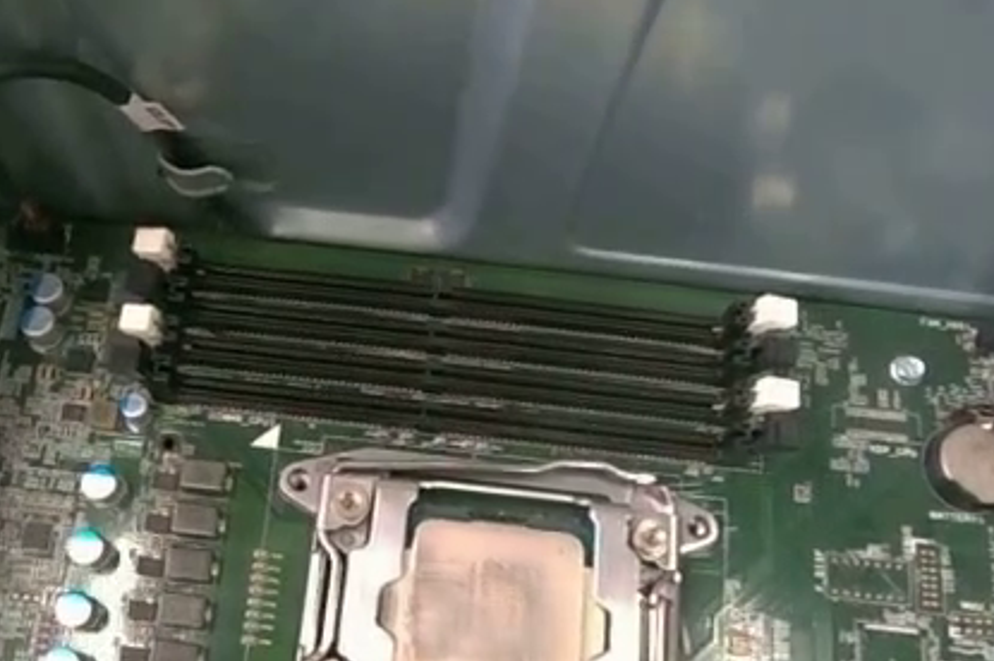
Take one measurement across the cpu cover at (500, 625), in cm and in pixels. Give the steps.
True size ~ 8.2 cm
Endpoints: (304, 606), (676, 642)
Size in pixels = sqrt((676 - 304)**2 + (642 - 606)**2) = 374 px
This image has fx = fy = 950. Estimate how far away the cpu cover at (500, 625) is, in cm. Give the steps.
Distance = focal length * true size / size in pixels = 950 * 8.2 / 374 = 20.8 cm
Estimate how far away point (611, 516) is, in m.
0.216
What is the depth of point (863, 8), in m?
0.152
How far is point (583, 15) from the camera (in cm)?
16.2
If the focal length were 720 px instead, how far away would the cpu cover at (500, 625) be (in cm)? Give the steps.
Distance = focal length * true size / size in pixels = 720 * 8.2 / 374 = 15.8 cm
